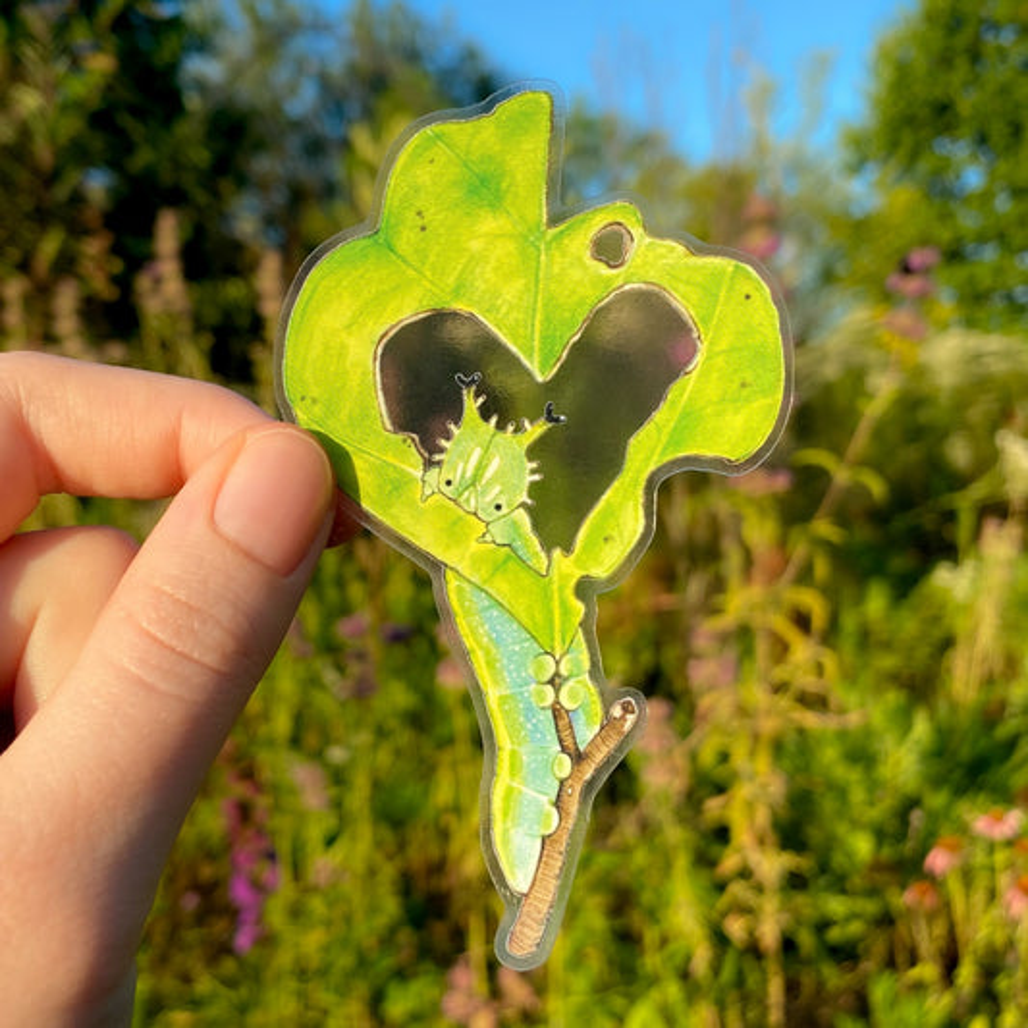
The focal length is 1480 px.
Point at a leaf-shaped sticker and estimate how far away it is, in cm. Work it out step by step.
Location: (525, 438)
Endpoints: (502, 99), (548, 947)
Apparent size = √((548 - 502)² + (947 - 99)²) = 849 px
True size ≈ 11.5 cm
Distance = focal length · true size / apparent size = 1480 · 11.5 / 849 = 20.0 cm
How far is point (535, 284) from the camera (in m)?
0.200
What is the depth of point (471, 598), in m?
0.202
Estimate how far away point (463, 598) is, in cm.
20.2
